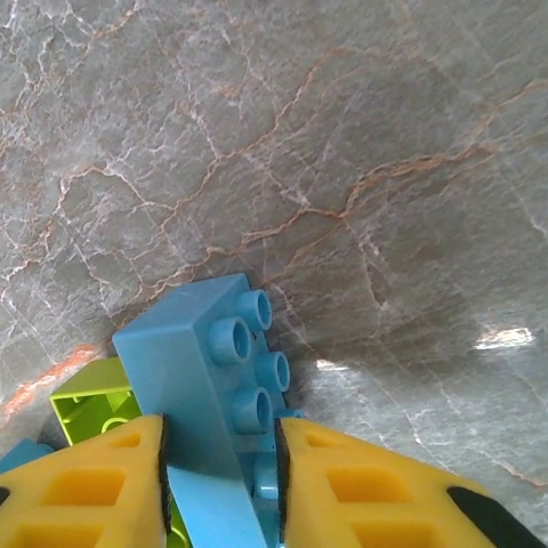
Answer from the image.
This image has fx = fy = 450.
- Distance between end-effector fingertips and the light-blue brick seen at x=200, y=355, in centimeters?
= 2.3
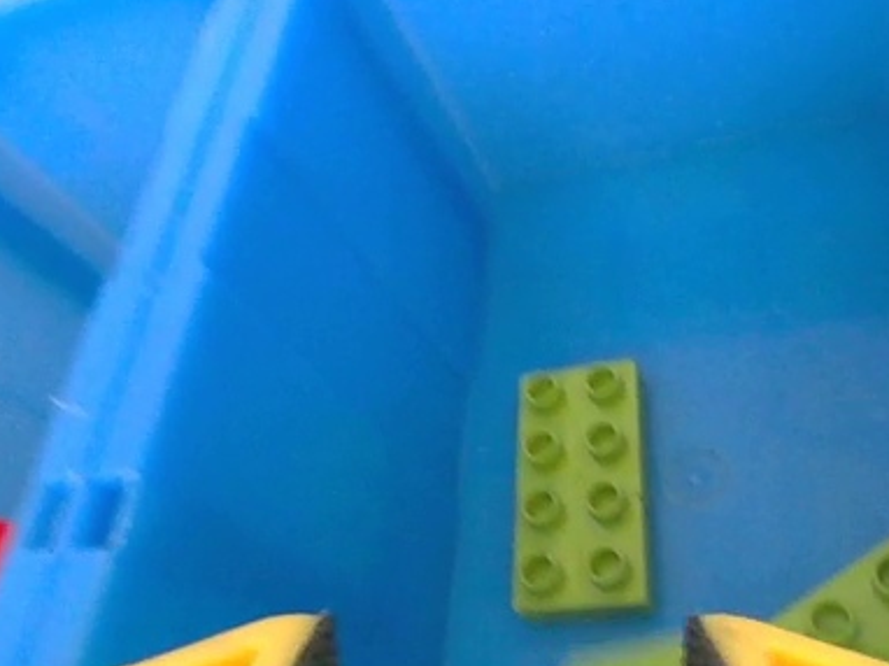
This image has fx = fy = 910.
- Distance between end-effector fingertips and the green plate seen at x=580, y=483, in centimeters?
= 13.0
